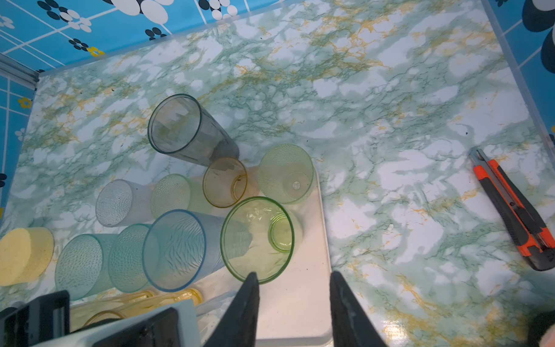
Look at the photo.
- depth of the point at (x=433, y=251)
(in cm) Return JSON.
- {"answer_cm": 28.9}
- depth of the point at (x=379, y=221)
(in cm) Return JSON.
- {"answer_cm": 31.7}
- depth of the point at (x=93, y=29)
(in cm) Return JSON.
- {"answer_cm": 55.1}
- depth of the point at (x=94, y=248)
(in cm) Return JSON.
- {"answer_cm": 30.6}
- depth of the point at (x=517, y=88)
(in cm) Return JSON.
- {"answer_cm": 30.0}
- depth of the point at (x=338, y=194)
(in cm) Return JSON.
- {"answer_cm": 34.2}
